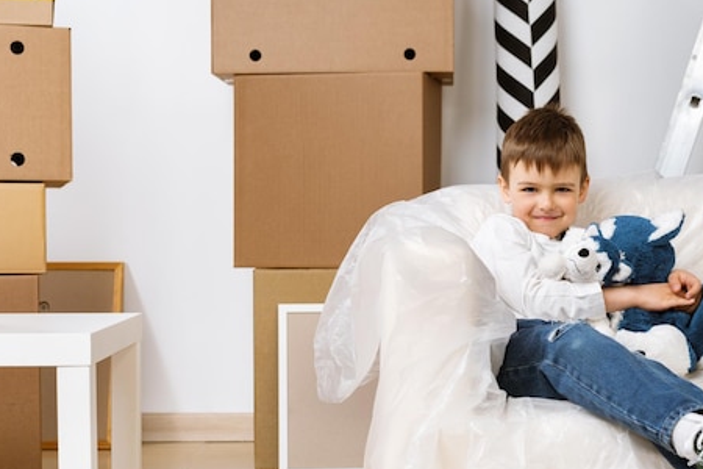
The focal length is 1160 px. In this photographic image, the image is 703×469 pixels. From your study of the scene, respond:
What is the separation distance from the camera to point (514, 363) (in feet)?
5.60

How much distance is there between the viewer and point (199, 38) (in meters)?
3.02

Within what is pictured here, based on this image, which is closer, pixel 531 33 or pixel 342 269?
pixel 342 269

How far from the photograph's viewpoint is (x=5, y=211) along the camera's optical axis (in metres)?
2.26

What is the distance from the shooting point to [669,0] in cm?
297

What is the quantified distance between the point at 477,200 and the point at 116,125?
1.22 metres

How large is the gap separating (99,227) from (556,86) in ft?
4.00

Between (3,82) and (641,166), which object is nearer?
(3,82)

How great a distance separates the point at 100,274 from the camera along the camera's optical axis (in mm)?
3000

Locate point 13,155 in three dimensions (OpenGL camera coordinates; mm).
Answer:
(-652, 152, -2267)

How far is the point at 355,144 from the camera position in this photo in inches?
100

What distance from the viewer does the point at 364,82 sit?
2548 mm

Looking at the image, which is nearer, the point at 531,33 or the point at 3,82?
the point at 3,82

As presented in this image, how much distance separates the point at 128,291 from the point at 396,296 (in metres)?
1.54

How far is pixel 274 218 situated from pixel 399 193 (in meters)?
0.28

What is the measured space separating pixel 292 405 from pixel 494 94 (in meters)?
1.00

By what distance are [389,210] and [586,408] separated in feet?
2.08

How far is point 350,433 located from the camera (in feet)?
8.39

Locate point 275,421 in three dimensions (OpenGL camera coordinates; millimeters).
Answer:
(-173, -426, -2639)

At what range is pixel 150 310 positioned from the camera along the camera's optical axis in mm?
3026

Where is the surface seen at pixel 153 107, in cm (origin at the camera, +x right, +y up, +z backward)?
(-51, 33, -303)

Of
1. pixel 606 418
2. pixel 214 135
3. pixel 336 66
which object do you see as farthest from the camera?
pixel 214 135

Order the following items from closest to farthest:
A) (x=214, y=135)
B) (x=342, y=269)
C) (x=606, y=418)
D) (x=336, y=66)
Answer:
(x=606, y=418), (x=342, y=269), (x=336, y=66), (x=214, y=135)
